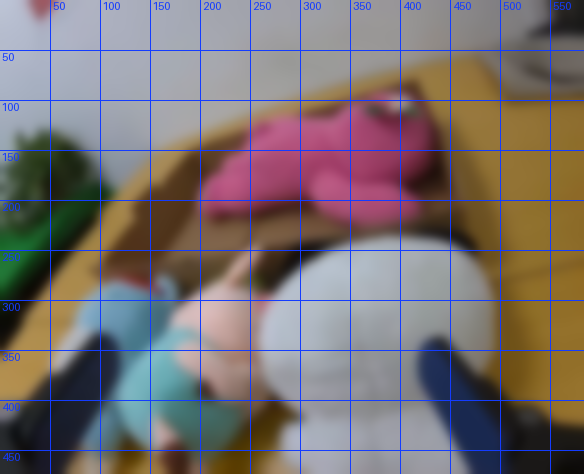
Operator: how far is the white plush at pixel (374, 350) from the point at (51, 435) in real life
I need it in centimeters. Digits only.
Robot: 14.3
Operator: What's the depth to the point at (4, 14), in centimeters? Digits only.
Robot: 85.5
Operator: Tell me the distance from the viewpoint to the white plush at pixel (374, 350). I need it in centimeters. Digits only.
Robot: 16.5
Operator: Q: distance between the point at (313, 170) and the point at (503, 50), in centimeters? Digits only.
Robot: 60.5
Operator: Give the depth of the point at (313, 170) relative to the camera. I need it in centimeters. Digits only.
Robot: 42.9
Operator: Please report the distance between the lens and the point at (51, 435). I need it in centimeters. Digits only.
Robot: 5.9
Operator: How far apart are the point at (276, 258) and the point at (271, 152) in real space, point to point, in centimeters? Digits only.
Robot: 18.3
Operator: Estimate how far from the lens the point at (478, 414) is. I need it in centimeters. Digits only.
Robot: 7.1
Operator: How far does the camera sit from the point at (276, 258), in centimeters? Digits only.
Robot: 31.3
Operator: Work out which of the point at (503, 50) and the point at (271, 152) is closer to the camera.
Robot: point at (271, 152)
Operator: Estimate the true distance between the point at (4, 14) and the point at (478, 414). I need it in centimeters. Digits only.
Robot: 169.6
